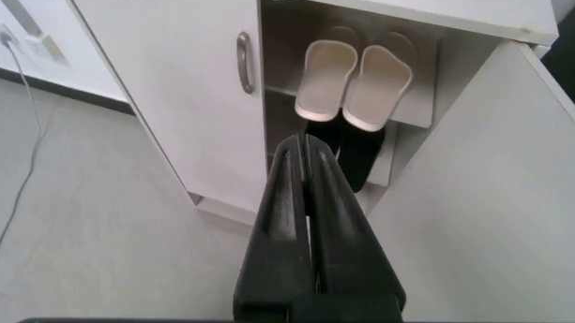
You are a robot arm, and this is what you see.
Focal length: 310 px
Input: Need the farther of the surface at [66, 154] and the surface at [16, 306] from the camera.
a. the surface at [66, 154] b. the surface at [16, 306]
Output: a
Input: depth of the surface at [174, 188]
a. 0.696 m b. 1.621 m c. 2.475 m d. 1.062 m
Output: d
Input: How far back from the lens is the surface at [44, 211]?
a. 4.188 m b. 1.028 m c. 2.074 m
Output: b
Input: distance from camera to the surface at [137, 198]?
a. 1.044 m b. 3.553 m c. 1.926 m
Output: a
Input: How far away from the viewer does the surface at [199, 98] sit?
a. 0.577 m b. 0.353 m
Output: a
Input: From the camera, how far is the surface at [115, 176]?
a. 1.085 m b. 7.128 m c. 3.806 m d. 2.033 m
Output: a
